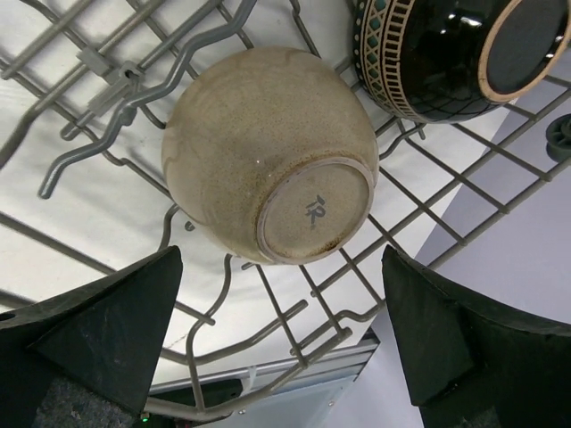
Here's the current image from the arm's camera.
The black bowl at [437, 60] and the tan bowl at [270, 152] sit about 0.091 metres from each other.
